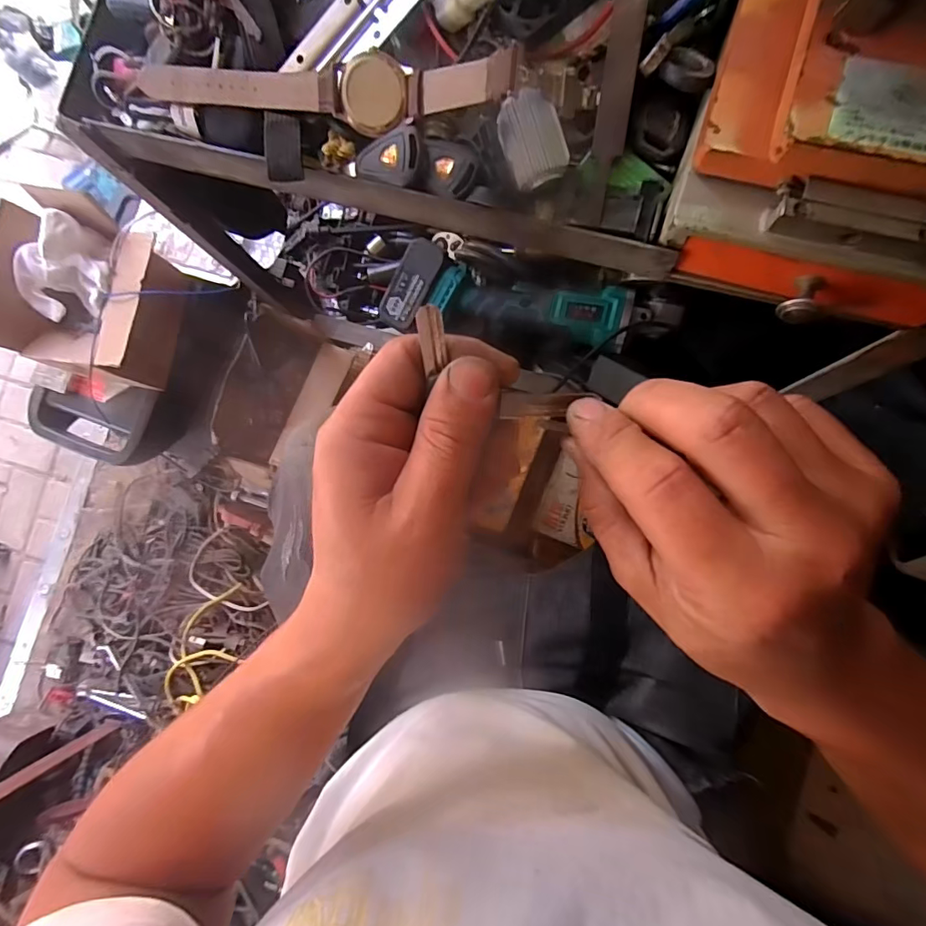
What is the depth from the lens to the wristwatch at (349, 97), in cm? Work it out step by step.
Opposite edges: (146, 97), (514, 85)
Real span across the view ~ 20.0 cm
Span in the image = sqrt((514 - 146)**2 + (97 - 85)**2) = 368 px
Focal length ~ 490 px
Depth = focal length * real span / span in the image = 490 * 20.0 / 368 = 26.6 cm
